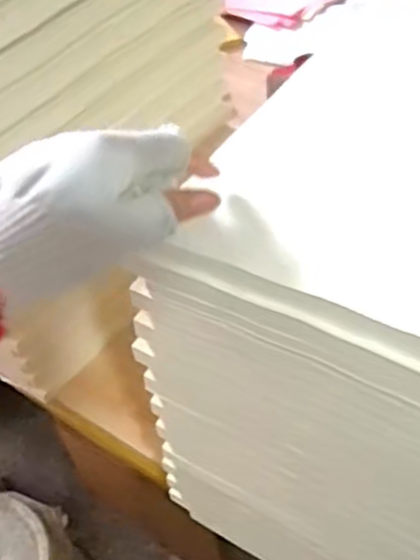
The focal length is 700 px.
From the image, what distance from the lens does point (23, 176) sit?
0.35m

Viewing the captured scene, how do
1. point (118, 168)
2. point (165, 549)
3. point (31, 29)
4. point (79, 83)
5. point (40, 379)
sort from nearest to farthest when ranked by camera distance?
point (118, 168), point (31, 29), point (79, 83), point (40, 379), point (165, 549)

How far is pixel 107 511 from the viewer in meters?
1.56

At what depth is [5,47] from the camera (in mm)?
584

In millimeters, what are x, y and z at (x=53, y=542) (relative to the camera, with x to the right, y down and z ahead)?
(-227, 384, 1035)

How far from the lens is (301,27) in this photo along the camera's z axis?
1262mm

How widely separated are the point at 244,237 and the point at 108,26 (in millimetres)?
360

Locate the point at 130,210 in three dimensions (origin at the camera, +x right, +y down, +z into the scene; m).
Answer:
(-0.039, -0.034, 0.358)

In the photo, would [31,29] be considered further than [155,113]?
No

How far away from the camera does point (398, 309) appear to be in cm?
37.4

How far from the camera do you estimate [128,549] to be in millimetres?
1491

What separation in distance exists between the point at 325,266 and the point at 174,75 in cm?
44.1

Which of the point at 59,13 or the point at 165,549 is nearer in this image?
the point at 59,13

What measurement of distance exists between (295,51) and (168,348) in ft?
2.98

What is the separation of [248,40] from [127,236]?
1015mm

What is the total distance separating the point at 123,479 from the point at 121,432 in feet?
2.69

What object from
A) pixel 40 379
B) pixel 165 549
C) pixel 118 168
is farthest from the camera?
pixel 165 549

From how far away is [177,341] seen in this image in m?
0.47

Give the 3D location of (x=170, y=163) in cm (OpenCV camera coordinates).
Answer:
(-2.0, -6.2, 38.1)

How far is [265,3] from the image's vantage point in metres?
1.36

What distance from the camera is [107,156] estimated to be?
0.36 meters

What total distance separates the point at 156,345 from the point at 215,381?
0.157 ft

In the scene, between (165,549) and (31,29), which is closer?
(31,29)
